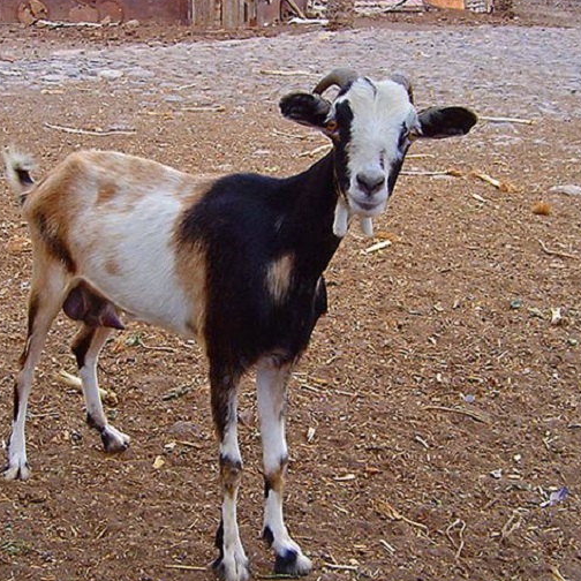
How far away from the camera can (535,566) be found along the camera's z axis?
349 cm

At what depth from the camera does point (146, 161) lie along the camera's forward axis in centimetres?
388

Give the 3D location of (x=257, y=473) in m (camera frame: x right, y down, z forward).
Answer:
(-0.14, 0.79, 4.02)

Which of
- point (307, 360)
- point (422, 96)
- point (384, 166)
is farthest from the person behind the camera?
point (422, 96)

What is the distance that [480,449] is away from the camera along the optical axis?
4.21 metres

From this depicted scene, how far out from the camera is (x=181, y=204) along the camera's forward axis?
3.57 meters

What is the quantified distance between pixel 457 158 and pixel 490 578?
5.38 meters

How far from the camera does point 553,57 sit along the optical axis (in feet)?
45.0

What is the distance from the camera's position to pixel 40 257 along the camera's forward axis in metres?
3.83

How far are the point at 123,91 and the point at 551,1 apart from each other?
20.4 meters

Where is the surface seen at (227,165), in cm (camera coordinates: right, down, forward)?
(-52, -104, 773)

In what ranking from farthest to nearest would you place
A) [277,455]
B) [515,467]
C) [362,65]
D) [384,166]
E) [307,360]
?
[362,65], [307,360], [515,467], [277,455], [384,166]

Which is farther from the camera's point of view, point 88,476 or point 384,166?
point 88,476

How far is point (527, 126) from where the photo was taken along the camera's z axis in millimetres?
9473

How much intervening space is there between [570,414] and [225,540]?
1.96 m

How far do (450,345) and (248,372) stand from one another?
6.55 ft

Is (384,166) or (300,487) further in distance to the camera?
(300,487)

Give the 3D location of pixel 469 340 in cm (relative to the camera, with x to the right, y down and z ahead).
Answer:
(98, 28, 513)

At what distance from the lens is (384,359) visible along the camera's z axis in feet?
16.2

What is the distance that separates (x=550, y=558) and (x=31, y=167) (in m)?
2.72

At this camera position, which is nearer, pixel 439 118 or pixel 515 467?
pixel 439 118

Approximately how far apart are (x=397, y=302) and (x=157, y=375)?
5.16 feet

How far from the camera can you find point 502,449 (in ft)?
13.8
